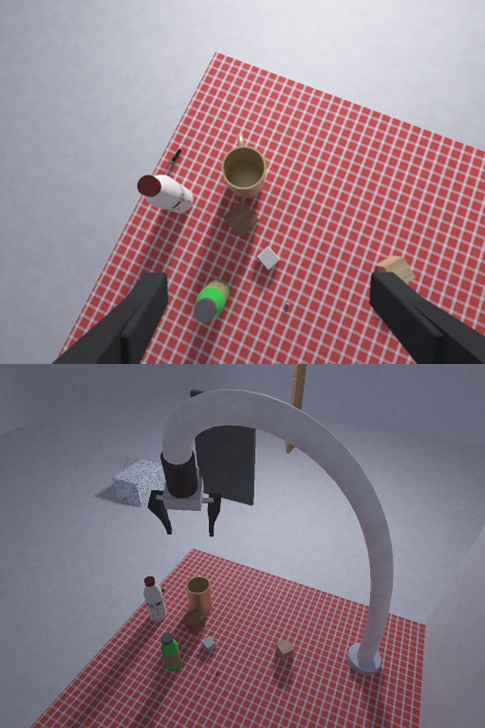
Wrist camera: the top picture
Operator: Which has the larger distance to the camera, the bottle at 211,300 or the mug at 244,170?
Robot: The mug.
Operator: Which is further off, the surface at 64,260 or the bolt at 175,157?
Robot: The surface at 64,260.
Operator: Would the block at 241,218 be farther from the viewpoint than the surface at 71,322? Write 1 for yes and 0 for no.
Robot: 0
